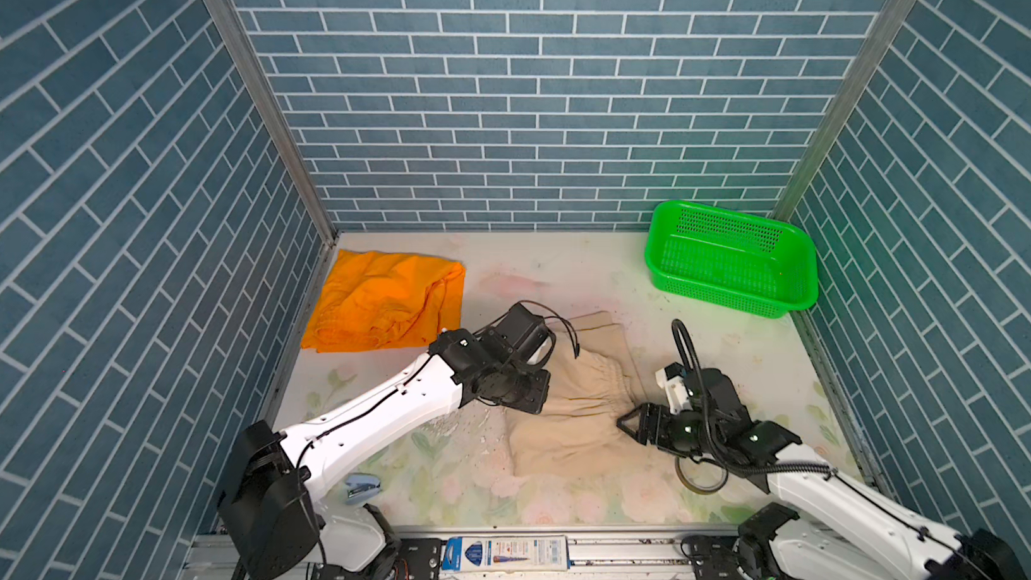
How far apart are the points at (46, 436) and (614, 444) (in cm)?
79.5
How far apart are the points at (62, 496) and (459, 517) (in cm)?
52.4
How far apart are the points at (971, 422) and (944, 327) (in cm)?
14.7
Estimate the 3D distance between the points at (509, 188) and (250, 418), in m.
0.762
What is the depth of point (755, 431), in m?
0.633
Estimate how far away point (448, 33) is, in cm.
89.2
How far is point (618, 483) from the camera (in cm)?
83.7
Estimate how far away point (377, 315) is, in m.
1.015
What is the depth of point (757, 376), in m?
0.986
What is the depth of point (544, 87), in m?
0.972
